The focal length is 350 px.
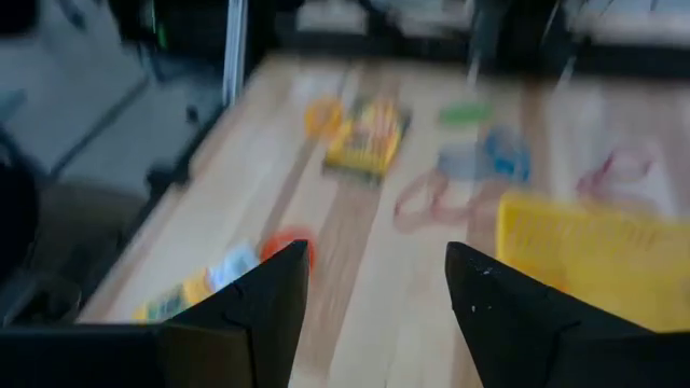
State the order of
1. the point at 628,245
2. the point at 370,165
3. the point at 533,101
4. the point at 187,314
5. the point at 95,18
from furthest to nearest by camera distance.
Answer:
1. the point at 95,18
2. the point at 533,101
3. the point at 370,165
4. the point at 628,245
5. the point at 187,314

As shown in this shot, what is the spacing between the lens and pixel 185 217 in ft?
1.208

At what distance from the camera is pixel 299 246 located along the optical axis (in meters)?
0.100

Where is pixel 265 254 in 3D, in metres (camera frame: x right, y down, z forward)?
(-0.075, 0.056, 0.328)

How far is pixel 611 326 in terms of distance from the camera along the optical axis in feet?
0.192

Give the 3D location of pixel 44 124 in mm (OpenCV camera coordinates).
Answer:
(-1669, -391, 1930)

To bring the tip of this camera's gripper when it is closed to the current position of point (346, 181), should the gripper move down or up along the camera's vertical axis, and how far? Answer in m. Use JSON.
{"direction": "up", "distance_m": 0.033}

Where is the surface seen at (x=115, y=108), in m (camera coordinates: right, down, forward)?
(-1.292, -0.488, 1.959)

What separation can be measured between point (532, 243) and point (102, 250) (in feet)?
1.314

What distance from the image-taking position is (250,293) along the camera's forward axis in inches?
2.76

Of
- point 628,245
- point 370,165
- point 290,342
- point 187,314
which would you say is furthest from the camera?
point 370,165

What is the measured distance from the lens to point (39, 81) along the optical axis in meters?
2.233

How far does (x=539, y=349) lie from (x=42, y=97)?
9.316ft

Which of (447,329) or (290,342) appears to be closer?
(290,342)

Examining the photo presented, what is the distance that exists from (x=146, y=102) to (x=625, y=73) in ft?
7.074

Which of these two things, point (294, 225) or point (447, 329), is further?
point (294, 225)

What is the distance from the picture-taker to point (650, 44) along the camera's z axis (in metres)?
0.440

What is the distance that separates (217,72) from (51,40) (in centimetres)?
296.0

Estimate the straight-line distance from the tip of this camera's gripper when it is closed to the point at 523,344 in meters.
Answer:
0.049

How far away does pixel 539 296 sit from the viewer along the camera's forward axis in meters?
0.069

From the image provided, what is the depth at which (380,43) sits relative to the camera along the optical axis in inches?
19.78

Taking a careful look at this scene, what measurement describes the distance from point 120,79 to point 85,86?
214mm

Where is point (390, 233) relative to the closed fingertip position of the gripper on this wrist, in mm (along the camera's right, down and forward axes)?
(32, 18, 221)

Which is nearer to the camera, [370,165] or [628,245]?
[628,245]

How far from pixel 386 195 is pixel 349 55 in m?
0.256

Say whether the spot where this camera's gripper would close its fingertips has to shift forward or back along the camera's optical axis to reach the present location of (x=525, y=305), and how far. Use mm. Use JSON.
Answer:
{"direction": "back", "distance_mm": 42}

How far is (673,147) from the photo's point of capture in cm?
35.6
